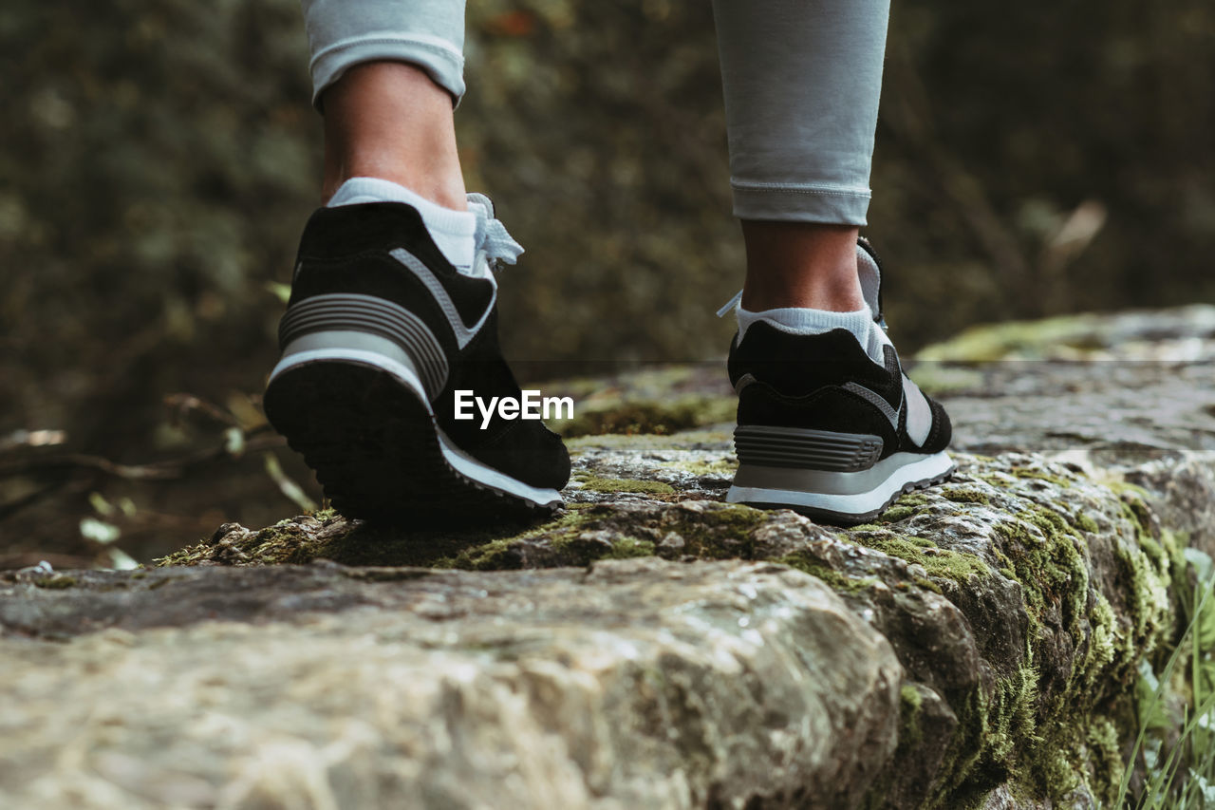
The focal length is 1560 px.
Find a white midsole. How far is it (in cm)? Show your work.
Pixel: (445, 442)
Edges: (289, 353), (556, 503)
Size in the image = sqrt((556 - 289)^2 + (503 - 353)^2) = 306 px
Real size ≈ 16.4 cm
Distance from the camera = focal length * real size / size in the image = 1560 * 16.4 / 306 = 83.6 cm
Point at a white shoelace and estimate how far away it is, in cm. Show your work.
Pixel: (493, 234)
Edges: (472, 193), (507, 263)
Size in the image = sqrt((507 - 472)^2 + (263 - 193)^2) = 78 px
Real size ≈ 4.4 cm
Distance from the camera = focal length * real size / size in the image = 1560 * 4.4 / 78 = 88.0 cm
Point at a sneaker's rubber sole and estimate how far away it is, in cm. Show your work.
Pixel: (385, 444)
Edges: (271, 373), (524, 517)
Size in the image = sqrt((524 - 271)^2 + (517 - 373)^2) = 291 px
Real size ≈ 14.5 cm
Distance from the camera = focal length * real size / size in the image = 1560 * 14.5 / 291 = 77.7 cm
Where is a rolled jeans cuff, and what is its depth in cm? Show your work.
Pixel: (391, 51)
Edges: (312, 59), (463, 60)
Size in the image = sqrt((463 - 312)^2 + (60 - 59)^2) = 151 px
Real size ≈ 7.7 cm
Distance from the camera = focal length * real size / size in the image = 1560 * 7.7 / 151 = 79.5 cm
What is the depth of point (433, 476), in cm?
79.9
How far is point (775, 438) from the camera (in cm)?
92.8
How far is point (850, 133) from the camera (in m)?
0.915
